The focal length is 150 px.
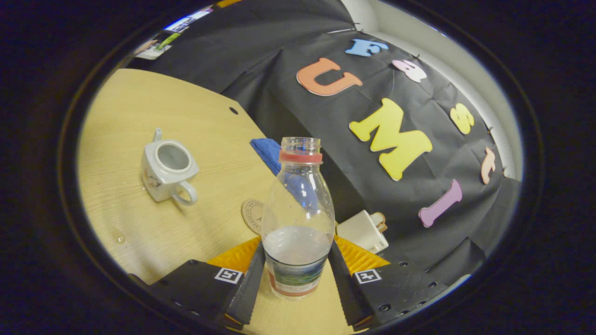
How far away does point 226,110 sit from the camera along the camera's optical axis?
57.7 cm

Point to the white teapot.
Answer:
[167, 171]

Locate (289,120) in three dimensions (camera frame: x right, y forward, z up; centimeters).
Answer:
(-4.6, 70.7, 28.3)

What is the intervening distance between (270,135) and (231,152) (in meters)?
0.397

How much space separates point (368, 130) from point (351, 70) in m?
0.458

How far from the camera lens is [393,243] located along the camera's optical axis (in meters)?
0.548

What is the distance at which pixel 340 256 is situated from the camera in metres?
0.093

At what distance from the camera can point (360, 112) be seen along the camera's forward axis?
0.642 meters

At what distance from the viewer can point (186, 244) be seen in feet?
0.374

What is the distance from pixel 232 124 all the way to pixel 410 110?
2.830ft

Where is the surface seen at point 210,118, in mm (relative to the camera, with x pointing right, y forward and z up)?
(-288, 399, 192)

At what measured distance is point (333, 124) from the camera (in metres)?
0.658

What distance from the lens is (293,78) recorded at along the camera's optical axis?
0.705 metres

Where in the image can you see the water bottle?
(298, 214)

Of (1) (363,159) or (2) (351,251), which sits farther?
(1) (363,159)

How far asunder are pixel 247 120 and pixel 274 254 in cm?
74.5

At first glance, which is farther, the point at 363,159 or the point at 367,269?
the point at 363,159

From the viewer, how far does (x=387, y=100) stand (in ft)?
1.988

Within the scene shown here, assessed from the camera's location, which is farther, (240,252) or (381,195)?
(381,195)
